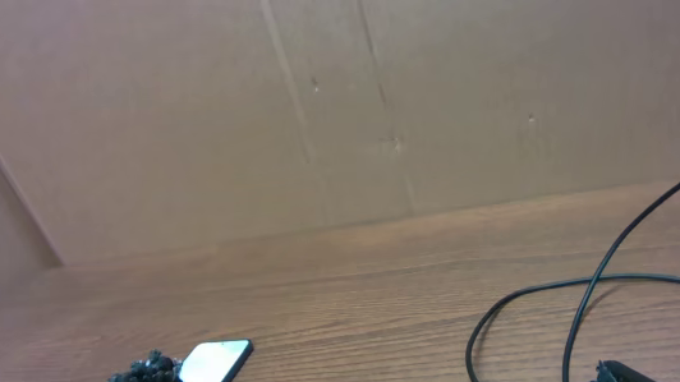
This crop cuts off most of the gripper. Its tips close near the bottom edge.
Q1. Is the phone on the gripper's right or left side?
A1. Should be left.

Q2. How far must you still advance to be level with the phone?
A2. Still 26.2 centimetres.

